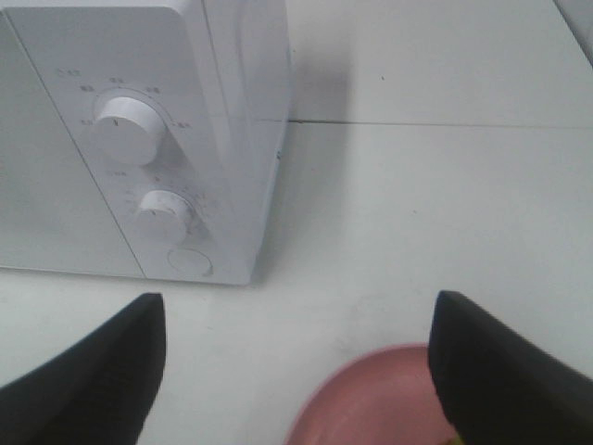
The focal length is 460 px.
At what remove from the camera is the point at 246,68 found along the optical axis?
13.59 inches

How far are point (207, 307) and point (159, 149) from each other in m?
0.164

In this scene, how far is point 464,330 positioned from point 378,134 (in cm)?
46.4

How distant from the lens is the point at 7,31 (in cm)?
24.2

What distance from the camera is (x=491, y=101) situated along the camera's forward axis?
57.9cm

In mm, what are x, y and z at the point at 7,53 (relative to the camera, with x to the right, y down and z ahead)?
(-155, -81, 251)

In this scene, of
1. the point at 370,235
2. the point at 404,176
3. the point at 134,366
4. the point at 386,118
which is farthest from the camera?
the point at 386,118

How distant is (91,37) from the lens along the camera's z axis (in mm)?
238

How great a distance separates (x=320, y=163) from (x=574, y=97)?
33.3cm

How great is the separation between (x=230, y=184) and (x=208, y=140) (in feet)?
0.144

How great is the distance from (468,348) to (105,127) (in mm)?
229

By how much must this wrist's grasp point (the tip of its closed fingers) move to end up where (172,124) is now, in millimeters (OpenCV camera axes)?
(-73, -78, 154)

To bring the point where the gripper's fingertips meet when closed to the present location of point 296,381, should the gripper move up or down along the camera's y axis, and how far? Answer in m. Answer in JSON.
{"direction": "down", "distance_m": 0.102}

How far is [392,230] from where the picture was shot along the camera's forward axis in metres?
0.448

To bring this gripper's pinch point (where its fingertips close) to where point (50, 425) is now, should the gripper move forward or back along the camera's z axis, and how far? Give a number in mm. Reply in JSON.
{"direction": "back", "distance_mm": 55}

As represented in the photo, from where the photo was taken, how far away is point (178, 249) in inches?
14.39

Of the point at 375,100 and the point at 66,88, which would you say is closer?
the point at 66,88

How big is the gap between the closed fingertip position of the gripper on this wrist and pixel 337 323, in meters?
0.272

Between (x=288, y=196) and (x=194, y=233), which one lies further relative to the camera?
(x=288, y=196)

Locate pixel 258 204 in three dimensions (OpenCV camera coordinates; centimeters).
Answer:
(-3.3, 0.0, 40.6)

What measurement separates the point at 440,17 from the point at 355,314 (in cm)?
55.3

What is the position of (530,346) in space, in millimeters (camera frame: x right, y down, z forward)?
(45, 27, 89)

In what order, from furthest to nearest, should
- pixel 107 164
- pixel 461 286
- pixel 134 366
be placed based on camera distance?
1. pixel 461 286
2. pixel 107 164
3. pixel 134 366

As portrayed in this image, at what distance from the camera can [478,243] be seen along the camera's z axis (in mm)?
433

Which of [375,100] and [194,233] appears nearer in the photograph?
[194,233]

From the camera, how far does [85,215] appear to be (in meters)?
0.350

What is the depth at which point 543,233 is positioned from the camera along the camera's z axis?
0.438 m
